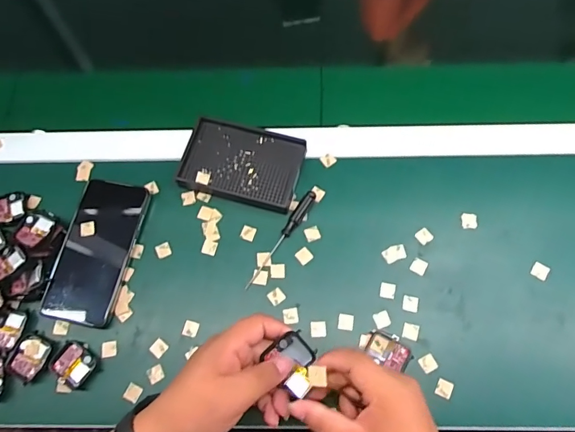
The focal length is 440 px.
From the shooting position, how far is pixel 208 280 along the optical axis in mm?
496

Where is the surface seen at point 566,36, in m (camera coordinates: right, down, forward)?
(0.922, -0.594, 1.472)

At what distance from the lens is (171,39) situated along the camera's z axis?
0.91 metres

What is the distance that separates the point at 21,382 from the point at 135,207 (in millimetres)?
214

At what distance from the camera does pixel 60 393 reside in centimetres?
45.5

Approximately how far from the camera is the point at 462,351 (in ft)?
1.51

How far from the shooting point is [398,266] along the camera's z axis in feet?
1.61

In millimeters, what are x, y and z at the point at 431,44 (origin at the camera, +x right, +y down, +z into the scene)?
(512, -612, 1586)

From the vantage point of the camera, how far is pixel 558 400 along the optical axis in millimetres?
438

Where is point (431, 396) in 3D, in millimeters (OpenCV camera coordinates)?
(144, 179, 443)

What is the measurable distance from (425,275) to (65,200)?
0.42 metres

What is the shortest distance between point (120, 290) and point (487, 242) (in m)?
0.41

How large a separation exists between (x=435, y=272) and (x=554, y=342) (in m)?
0.14

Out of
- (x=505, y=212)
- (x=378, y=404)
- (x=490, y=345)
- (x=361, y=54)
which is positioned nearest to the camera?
(x=378, y=404)

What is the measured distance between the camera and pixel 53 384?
0.46 m

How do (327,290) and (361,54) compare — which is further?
(361,54)

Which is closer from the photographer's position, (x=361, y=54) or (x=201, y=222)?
(x=201, y=222)

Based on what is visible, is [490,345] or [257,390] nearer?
[257,390]

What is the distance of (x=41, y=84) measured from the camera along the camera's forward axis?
2.035 ft

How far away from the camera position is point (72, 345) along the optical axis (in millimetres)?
464

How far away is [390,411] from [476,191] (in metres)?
0.29

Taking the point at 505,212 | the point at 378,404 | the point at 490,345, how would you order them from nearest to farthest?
the point at 378,404, the point at 490,345, the point at 505,212

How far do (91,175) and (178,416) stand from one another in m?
0.32
